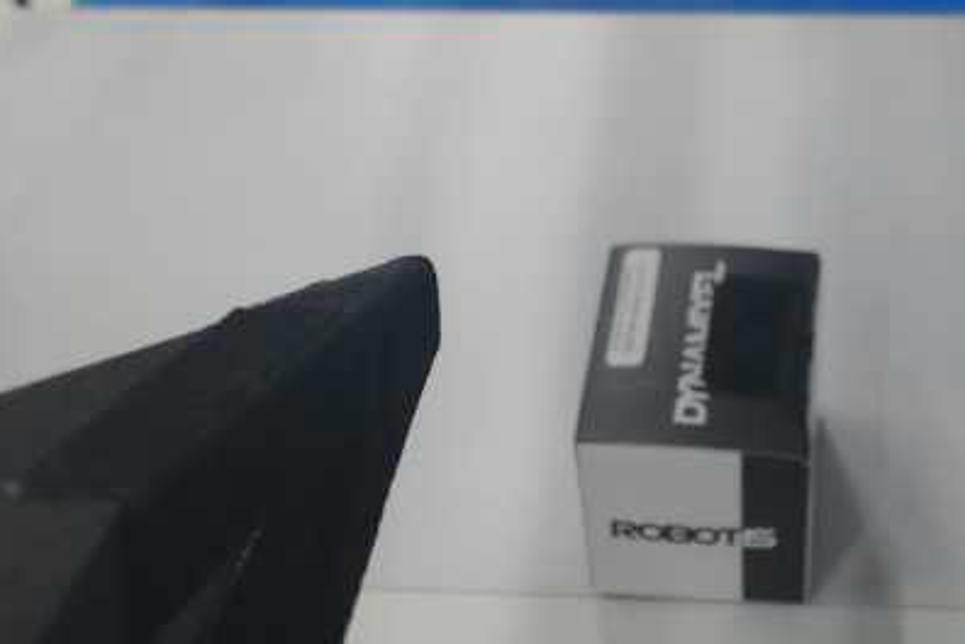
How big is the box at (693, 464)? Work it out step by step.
Real span ≈ 7.7 cm
Endpoints: (689, 596), (700, 247)
Apparent span = √((700 - 689)² + (596 - 247)²) = 349 px
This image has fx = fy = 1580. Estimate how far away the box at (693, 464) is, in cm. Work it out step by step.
Distance from the camera = focal length · real span / apparent span = 1580 · 7.7 / 349 = 34.9 cm
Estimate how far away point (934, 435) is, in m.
0.385
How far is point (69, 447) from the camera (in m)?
0.096
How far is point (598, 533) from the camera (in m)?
0.337
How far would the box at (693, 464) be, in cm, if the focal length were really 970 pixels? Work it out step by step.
Distance from the camera = focal length · real span / apparent span = 970 · 7.7 / 349 = 21.4 cm
